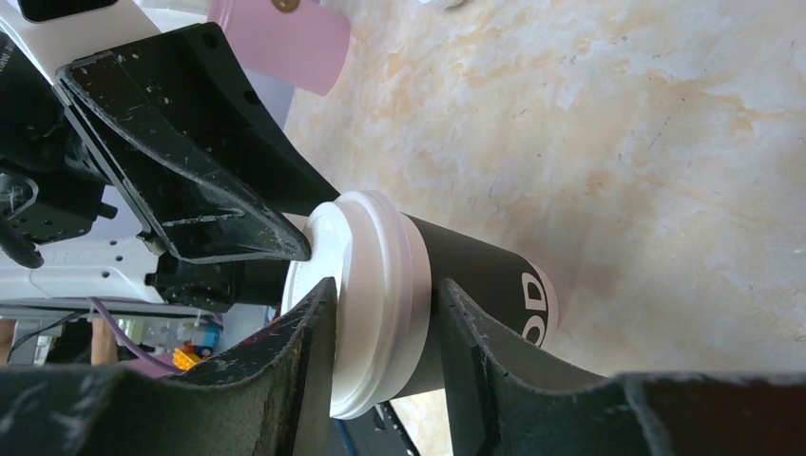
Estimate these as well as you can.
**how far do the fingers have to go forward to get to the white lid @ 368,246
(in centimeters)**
Around 1.2 centimeters to go.

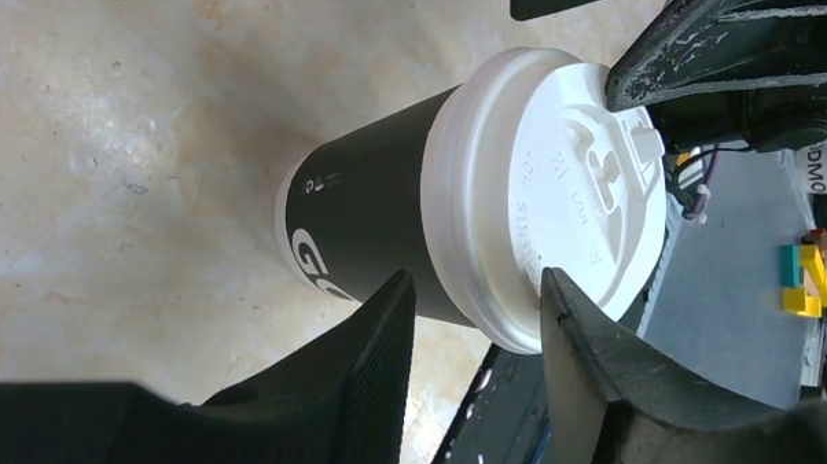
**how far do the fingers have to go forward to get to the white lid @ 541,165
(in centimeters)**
Around 2.6 centimeters to go.

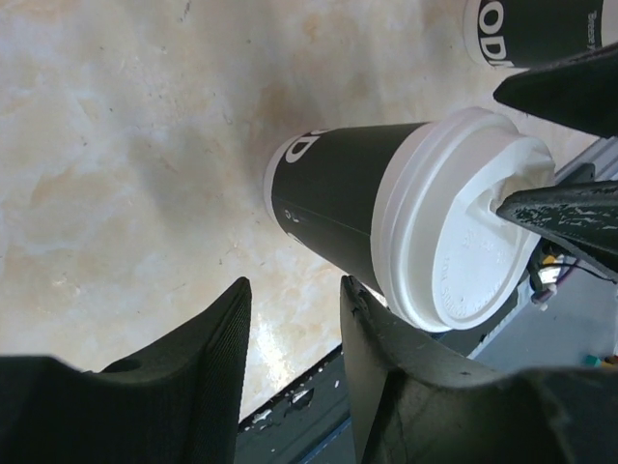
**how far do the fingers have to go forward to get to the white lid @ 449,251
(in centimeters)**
Around 0.6 centimeters to go.

